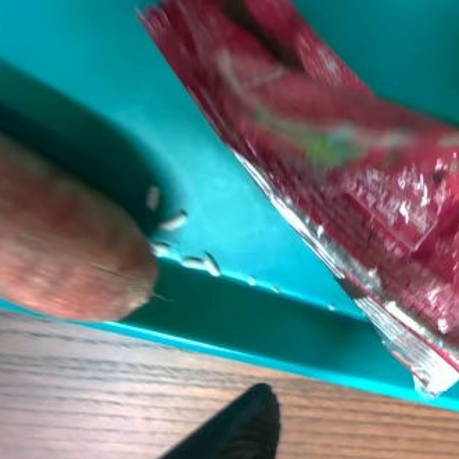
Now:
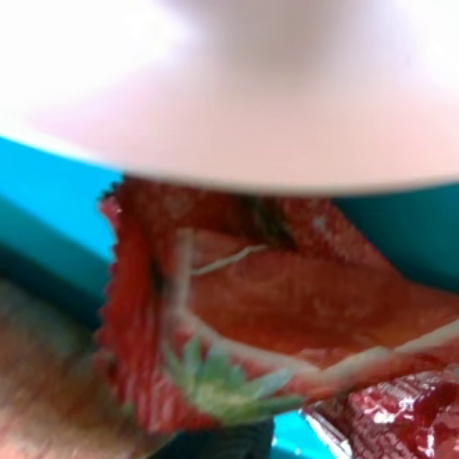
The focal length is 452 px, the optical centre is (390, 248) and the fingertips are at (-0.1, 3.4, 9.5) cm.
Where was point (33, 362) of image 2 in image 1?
[11, 177]
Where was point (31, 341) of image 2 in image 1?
[4, 161]
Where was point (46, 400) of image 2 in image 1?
[31, 213]
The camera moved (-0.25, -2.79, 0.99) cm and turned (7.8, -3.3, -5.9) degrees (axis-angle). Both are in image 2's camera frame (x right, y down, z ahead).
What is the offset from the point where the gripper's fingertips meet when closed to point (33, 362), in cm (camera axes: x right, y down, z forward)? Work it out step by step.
Match in image 1: (11, 177)
Lens distortion: small
With the camera's turn undone = (11, 177) rotated by (-7.8, 3.3, 5.9) degrees = (65, 206)
Shift in y = 206 - 362 = -156 px
Pixels from centre = 206 - 248 = -42 px
Depth = (focal length * move down - pixels from centre * move ahead) / shift = (452 * (-2.79) - (-42) * 0.99) / (-156) = (-1261.08 - (-41.58)) / (-156) = -1219.5 / (-156) = 7.8 cm
Right of the camera = (x - centre x) * depth / focal length = (33 - 390) * 7.8 / 452 = -6.2 cm
Down from the camera = (y - centre y) * depth / focal length = (362 - 248) * 7.8 / 452 = 2.0 cm
Offset = (right, down, depth) - fingertips = (-6.2, 2.0, 7.8) - (-0.1, 3.4, 9.5) = (-6.1, -1.4, -1.7) cm
Would the fingertips close on that exact spot? no
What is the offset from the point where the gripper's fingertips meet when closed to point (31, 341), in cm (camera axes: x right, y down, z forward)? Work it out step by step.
Match in image 1: (4, 161)
Lens distortion: small
With the camera's turn undone = (4, 161) rotated by (-7.8, 3.3, 5.9) degrees = (61, 191)
Shift in y = 191 - 341 = -150 px
Pixels from centre = 191 - 248 = -57 px
Depth = (focal length * move down - pixels from centre * move ahead) / shift = (452 * (-2.79) - (-57) * 0.99) / (-150) = (-1261.08 - (-56.43)) / (-150) = -1204.65 / (-150) = 8.0 cm
Right of the camera ~ -6.5 cm
Down from the camera ~ 1.7 cm
Offset = (right, down, depth) - fingertips = (-6.5, 1.7, 8.0) - (-0.1, 3.4, 9.5) = (-6.4, -1.7, -1.5) cm
Would the fingertips close on that exact spot? no
